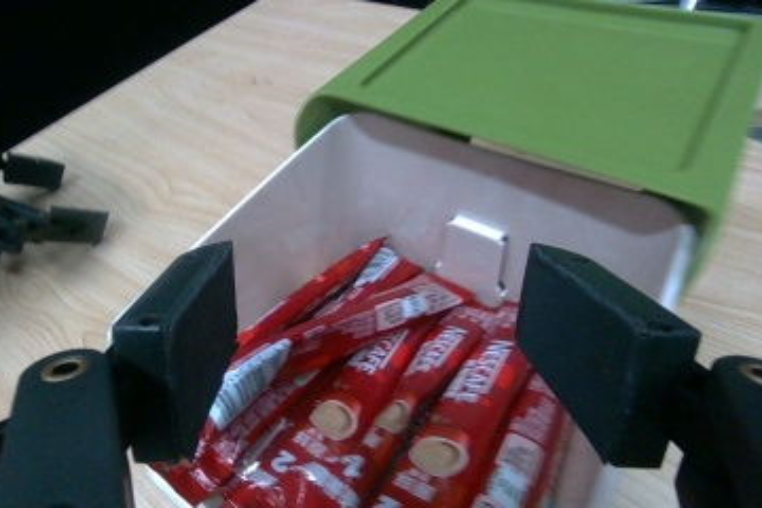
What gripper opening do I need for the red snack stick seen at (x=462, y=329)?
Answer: 16 mm.
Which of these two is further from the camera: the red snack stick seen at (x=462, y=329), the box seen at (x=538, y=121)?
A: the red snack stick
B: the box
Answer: A
